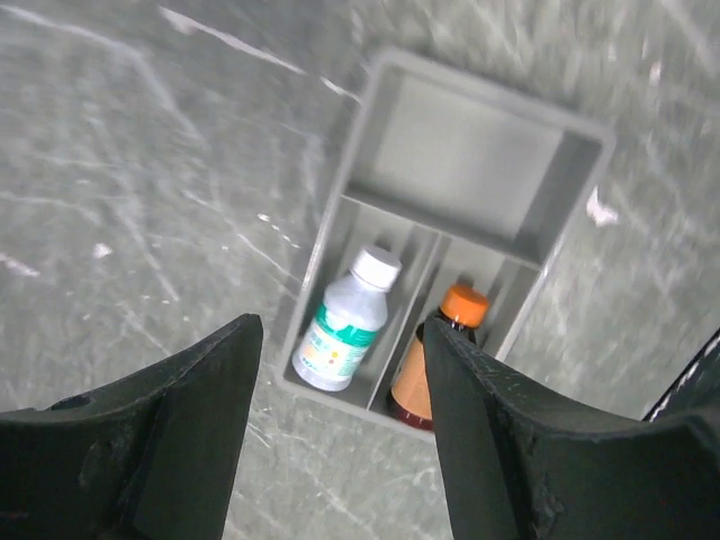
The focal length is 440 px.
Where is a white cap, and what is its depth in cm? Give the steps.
Location: (376, 264)
Endpoints: (356, 257), (396, 277)
Size in the image = sqrt((396 - 356)^2 + (277 - 257)^2) = 45 px
True size: about 3.0 cm
Distance = focal length * true size / size in the image = 440 * 3.0 / 45 = 29.3 cm
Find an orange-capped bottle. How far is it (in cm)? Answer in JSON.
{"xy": [464, 308], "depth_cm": 28.3}
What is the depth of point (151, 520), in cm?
8.0
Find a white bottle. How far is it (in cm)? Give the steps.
Location: (351, 315)
Endpoints: (315, 386), (383, 250)
Size in the image = sqrt((383 - 315)^2 + (386 - 250)^2) = 152 px
True size: about 10.5 cm
Distance = focal length * true size / size in the image = 440 * 10.5 / 152 = 30.4 cm
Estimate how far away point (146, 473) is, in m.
0.08
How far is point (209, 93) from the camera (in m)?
0.29
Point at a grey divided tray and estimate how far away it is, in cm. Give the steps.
Location: (466, 174)
Endpoints: (377, 422), (501, 86)
Size in the image = sqrt((501 - 377)^2 + (422 - 86)^2) = 358 px
True size: about 23.4 cm
Distance = focal length * true size / size in the image = 440 * 23.4 / 358 = 28.8 cm
